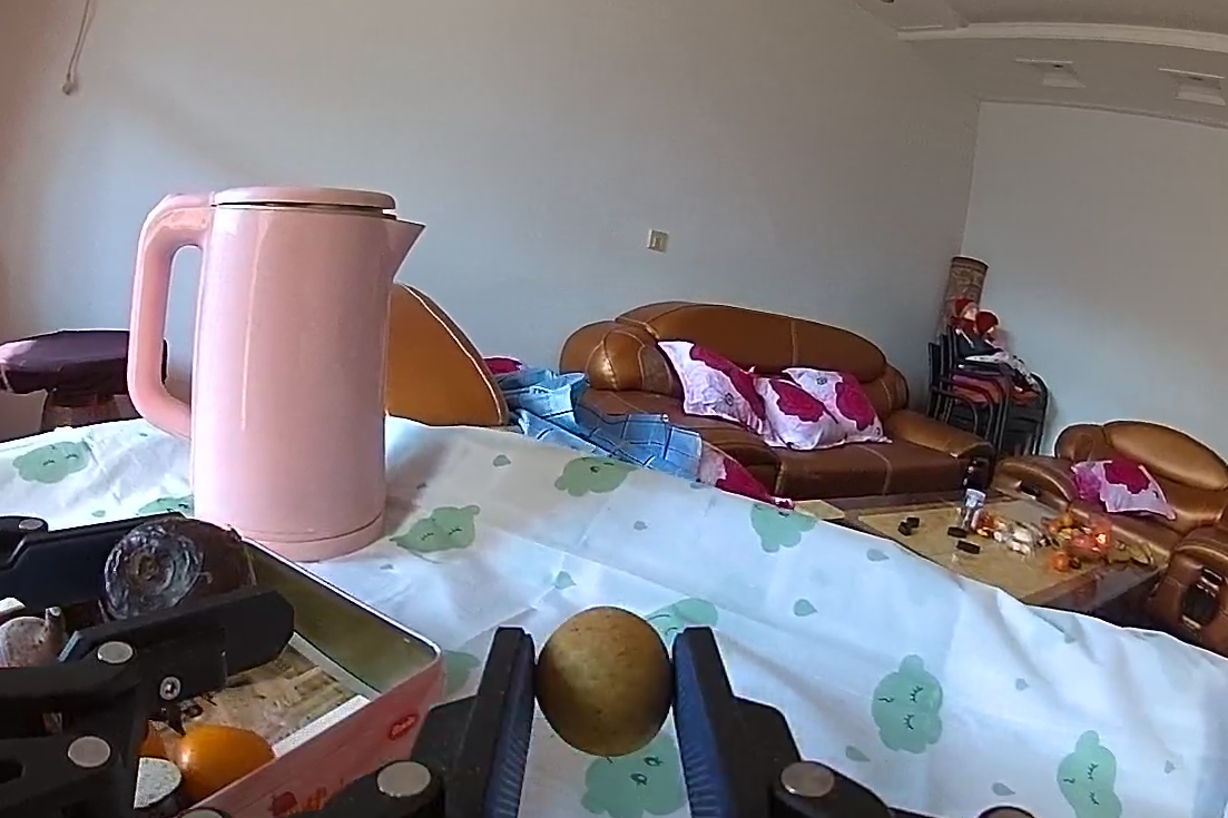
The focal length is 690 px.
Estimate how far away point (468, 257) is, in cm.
256.2
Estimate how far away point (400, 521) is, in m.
0.478
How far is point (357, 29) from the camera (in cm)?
202.7
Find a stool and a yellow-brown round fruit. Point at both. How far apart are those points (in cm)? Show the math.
Stool: pixel (78, 365), depth: about 150.1 cm
Yellow-brown round fruit: pixel (603, 687), depth: about 11.1 cm
Gap across the image: about 149.9 cm
Depth gap = 150.1 - 11.1 = 139.0 cm
Straight-line distance = sqrt(gap across the image^2 + depth gap^2) = sqrt(149.9^2 + 139.0^2) = 204.4 cm
